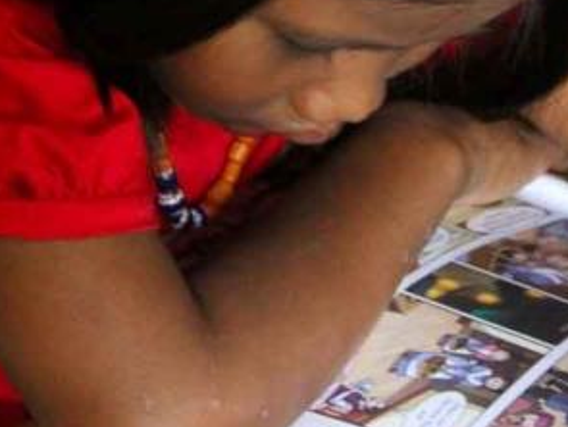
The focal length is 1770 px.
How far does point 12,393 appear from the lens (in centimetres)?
97

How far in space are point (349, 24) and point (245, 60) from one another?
2.1 inches

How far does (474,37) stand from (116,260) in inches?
10.7

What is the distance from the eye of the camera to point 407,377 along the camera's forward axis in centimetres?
79

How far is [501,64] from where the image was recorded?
94cm

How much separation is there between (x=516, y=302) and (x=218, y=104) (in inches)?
6.8

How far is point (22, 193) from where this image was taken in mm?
757

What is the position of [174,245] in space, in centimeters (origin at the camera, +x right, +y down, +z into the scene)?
(-6, 2, 92)

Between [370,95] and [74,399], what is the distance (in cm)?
18

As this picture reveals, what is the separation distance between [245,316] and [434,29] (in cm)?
15

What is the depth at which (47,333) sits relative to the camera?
0.74 m

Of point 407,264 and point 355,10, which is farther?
point 407,264

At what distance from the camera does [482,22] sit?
760 mm

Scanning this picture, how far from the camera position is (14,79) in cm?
77

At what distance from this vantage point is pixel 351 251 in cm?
82

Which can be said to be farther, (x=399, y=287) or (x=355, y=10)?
(x=399, y=287)

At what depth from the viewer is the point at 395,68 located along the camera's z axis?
0.78 meters

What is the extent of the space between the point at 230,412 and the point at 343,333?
2.9 inches

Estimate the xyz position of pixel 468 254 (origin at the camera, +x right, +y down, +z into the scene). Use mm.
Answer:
(92, 21, 883)

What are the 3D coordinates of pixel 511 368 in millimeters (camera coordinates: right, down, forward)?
(101, 69, 787)
